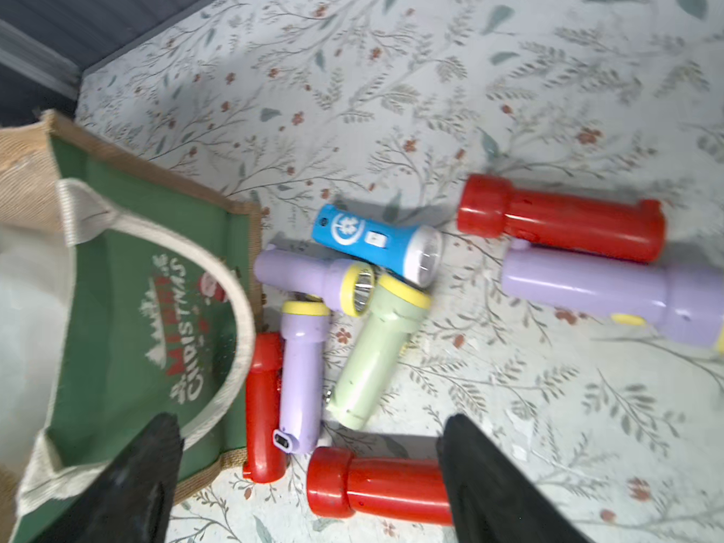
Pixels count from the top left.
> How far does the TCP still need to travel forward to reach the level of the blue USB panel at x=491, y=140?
No blue USB panel in view, so I can't say.
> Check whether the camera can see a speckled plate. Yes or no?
no
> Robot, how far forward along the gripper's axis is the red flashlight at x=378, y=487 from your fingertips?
roughly 9.5 centimeters
